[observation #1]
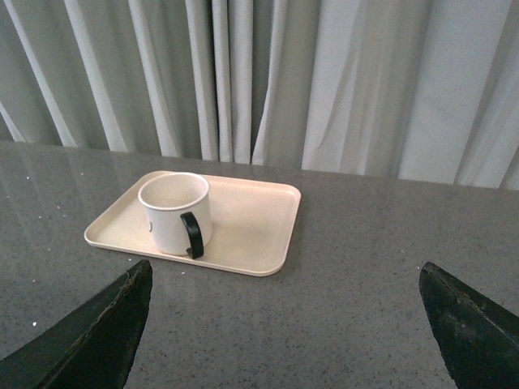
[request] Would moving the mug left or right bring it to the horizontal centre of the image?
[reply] right
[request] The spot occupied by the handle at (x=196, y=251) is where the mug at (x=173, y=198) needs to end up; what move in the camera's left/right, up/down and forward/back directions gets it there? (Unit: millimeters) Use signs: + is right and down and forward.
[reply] +48, +66, -75
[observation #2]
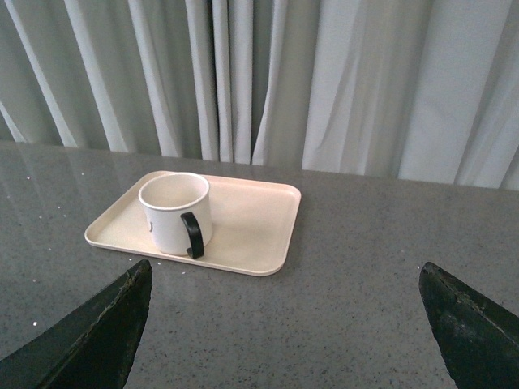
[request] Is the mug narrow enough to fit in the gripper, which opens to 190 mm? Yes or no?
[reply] yes
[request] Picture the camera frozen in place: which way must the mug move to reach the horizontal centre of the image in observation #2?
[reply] right
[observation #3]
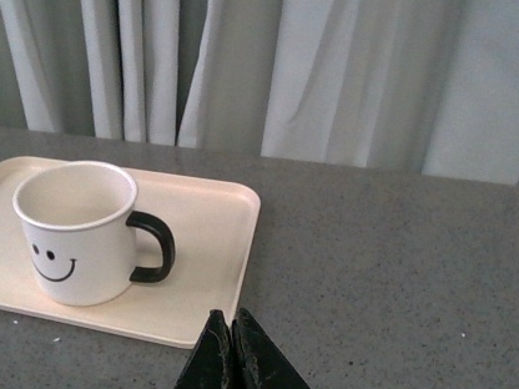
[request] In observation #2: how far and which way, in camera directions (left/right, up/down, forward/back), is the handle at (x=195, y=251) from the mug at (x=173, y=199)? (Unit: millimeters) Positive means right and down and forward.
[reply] +48, +66, -75
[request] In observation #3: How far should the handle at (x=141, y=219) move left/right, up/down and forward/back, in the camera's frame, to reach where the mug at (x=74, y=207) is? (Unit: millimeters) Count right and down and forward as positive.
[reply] -64, -10, +57
